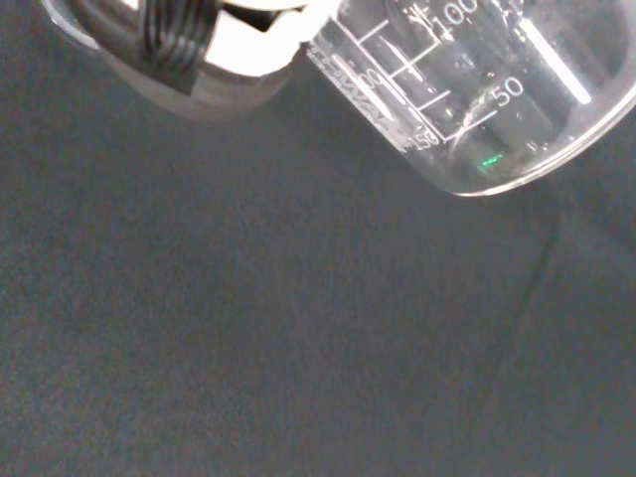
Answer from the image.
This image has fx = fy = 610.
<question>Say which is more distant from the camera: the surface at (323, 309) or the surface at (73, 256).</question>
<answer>The surface at (323, 309)</answer>
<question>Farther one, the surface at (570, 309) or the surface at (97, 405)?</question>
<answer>The surface at (570, 309)</answer>
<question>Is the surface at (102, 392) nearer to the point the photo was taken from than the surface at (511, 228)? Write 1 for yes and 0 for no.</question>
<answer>1</answer>
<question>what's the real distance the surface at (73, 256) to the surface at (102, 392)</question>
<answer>About 5.3 cm</answer>
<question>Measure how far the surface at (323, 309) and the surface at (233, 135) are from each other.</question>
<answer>About 8.9 cm</answer>
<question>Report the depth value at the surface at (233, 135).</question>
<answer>About 26.2 cm</answer>
